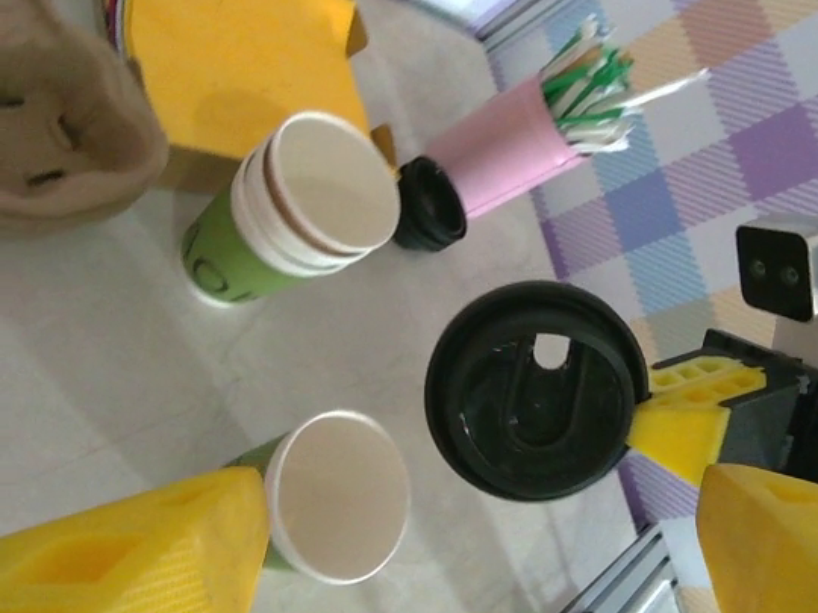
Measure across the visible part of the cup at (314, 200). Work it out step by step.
Real size ≈ 15.1 cm
Edge pixels: (209, 300), (373, 146)
Apparent size = √((373 - 209)² + (300 - 146)²) = 225 px
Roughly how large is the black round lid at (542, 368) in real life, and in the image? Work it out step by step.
Real size ≈ 8.5 cm
Edge pixels: (491, 492), (576, 288)
Apparent size = √((576 - 491)² + (492 - 288)²) = 221 px
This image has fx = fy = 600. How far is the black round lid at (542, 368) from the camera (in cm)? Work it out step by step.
Distance = focal length · real size / apparent size = 600 · 8.5 / 221 = 23.1 cm
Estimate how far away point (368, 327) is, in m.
0.514
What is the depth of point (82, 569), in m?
0.072
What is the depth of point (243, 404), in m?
0.404
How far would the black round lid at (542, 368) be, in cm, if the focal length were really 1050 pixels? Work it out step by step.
Distance = focal length · real size / apparent size = 1050 · 8.5 / 221 = 40.4 cm
